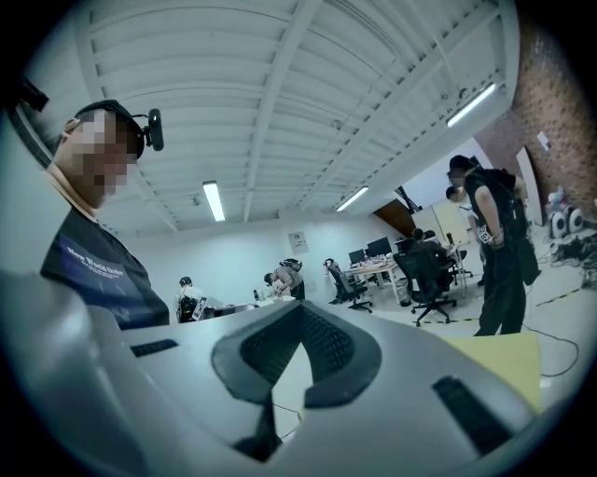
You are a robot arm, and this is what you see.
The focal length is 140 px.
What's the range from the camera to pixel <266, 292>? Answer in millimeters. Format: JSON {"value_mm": 2927}
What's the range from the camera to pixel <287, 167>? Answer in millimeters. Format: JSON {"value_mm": 2279}
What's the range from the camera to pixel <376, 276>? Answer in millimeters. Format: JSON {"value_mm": 3402}
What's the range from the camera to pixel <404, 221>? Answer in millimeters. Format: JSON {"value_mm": 4909}
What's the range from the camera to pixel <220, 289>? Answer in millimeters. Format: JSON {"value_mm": 2715}
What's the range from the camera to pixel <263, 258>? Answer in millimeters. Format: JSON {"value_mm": 3267}
